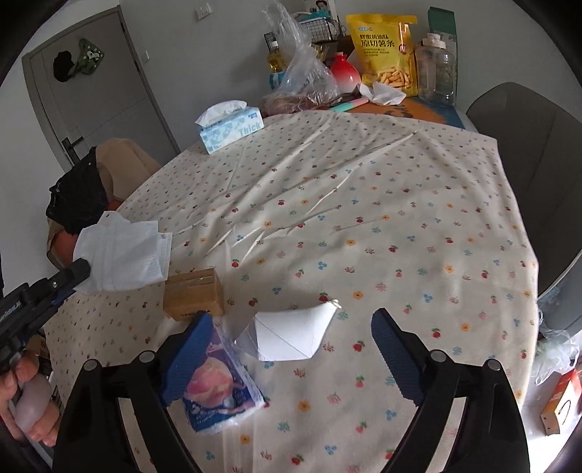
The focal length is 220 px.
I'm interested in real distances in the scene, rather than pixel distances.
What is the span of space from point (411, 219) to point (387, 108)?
0.41 meters

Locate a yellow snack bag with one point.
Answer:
(385,50)

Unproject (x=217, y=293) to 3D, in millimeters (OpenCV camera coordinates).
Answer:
(-57, 35, 166)

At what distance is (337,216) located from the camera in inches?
8.53

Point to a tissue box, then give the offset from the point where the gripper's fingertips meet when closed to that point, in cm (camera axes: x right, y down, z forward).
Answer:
(231, 125), offset (-12.6, -29.7, 27.7)

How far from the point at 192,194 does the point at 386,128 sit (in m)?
0.35

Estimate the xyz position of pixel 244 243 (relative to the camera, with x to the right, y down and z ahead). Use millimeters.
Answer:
(-45, -6, 217)

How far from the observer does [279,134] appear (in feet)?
1.33

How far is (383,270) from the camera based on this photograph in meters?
0.17

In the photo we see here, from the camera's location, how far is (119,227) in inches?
6.38

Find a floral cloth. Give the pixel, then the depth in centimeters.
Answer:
(364,203), 22.1 centimeters

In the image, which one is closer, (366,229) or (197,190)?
(366,229)

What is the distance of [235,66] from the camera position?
839 millimetres

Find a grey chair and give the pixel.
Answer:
(527, 152)

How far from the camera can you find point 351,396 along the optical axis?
0.12m

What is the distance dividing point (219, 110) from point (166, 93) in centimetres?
132.9

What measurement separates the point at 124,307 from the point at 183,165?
346 mm

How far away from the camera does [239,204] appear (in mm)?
260

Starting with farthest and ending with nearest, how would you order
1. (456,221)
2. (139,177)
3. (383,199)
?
(139,177)
(383,199)
(456,221)

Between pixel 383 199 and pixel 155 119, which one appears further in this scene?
pixel 155 119

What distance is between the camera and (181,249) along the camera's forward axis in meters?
0.24

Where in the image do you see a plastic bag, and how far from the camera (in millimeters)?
[302, 76], 464 millimeters

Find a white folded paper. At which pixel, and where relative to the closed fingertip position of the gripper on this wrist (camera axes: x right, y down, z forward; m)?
(291,336), offset (-0.001, 0.018, 0.005)
